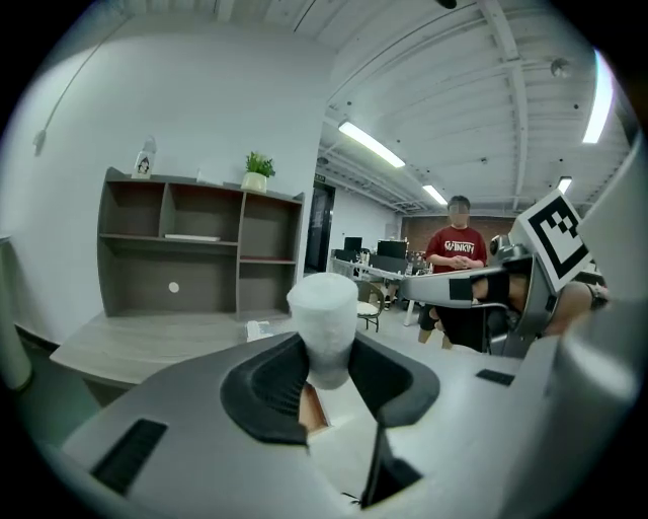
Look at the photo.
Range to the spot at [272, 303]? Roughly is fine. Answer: 0.7 m
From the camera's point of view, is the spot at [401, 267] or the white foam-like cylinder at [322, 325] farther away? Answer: the spot at [401, 267]
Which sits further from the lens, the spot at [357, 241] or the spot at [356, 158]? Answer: the spot at [357, 241]
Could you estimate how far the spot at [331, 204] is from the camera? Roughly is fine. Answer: 3.5 m
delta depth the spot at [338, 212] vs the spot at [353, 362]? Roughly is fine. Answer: 3.5 m
